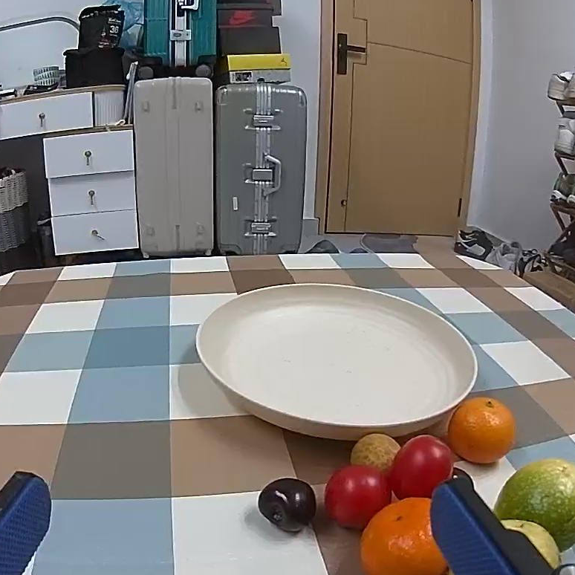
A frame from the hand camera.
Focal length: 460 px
The vertical direction in the picture that takes the cream plate at pixel (338, 356) to the dark plum is down.
In distance from the camera, the cream plate at pixel (338, 356) compared with the dark plum is farther.
